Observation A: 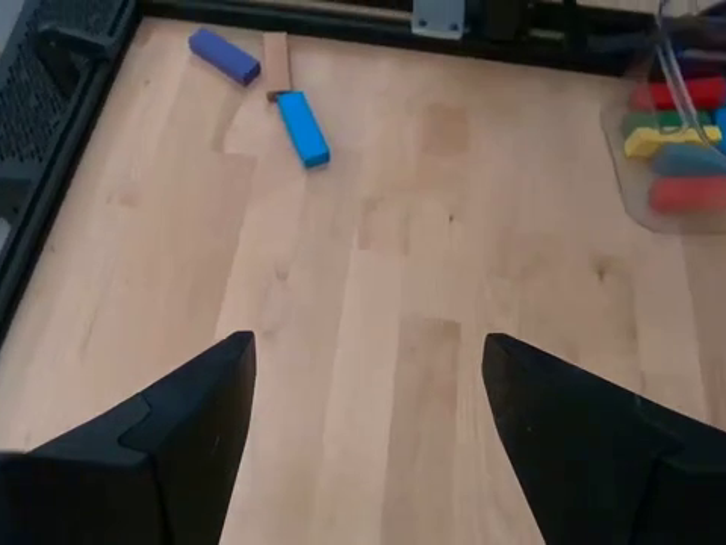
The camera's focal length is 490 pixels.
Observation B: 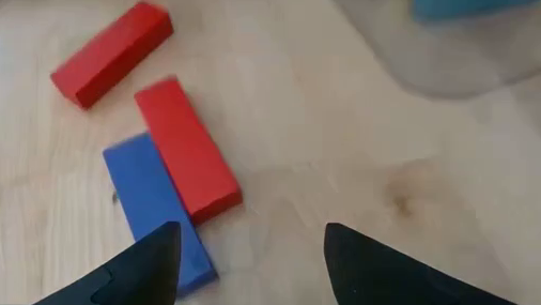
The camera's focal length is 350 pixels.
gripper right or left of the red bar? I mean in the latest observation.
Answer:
Right
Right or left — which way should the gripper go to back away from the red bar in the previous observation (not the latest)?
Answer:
Left
